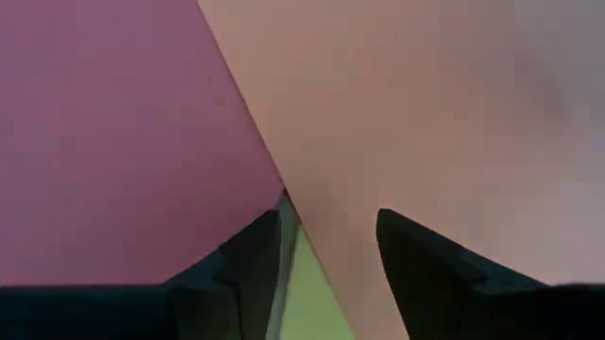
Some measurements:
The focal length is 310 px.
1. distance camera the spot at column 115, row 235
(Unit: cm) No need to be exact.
10 centimeters
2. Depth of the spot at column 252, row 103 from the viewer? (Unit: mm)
118 millimeters
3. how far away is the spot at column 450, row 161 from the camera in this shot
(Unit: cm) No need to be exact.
14 centimeters
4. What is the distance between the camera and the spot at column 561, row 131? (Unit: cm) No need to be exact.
15 centimeters
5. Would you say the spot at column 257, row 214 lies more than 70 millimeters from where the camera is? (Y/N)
Y
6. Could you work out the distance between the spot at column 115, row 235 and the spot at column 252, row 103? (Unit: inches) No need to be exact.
3 inches
